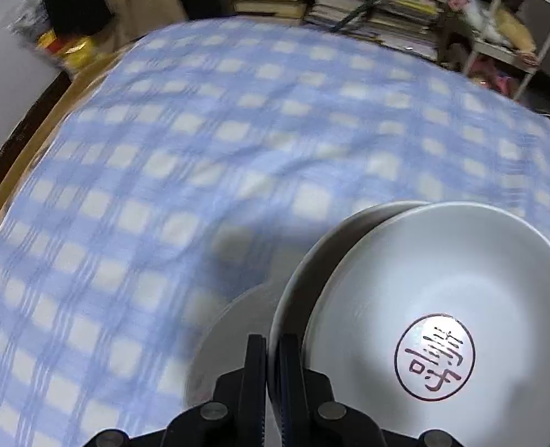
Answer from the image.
i need the depth for the spot at [344, 310] 12.0 cm
Depth-wise, which is further back, the spot at [465, 330] or the blue checked cloth at [173, 148]? The blue checked cloth at [173, 148]
As seen in the photo, which lies farther from the camera: the spot at [105, 177] or the spot at [57, 293]? The spot at [105, 177]
